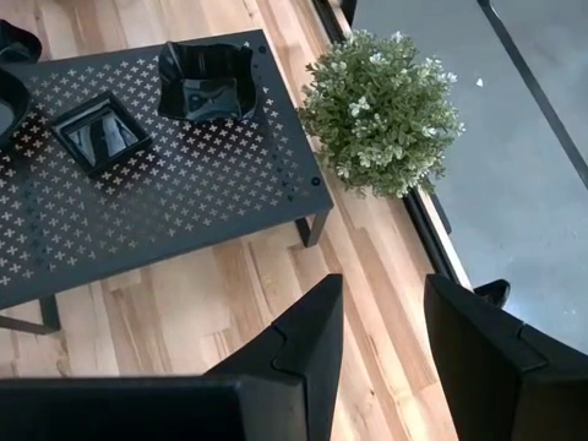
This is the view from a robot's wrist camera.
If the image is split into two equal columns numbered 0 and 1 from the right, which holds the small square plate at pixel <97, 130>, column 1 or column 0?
column 1

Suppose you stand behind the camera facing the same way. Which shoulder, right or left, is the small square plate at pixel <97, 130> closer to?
left

